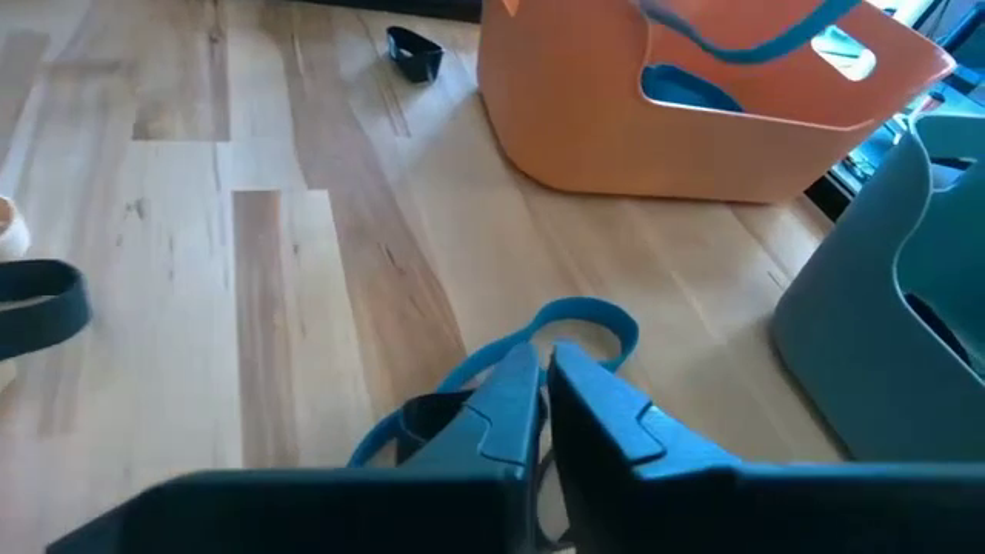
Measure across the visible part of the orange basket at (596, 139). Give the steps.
Actual size ≈ 26.1 cm
Edge pixels: (485, 100), (905, 102)
Size in the image = sqrt((905 - 485)^2 + (102 - 100)^2) = 420 px
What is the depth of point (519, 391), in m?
0.078
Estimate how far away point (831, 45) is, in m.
0.375
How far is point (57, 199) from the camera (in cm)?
21.0
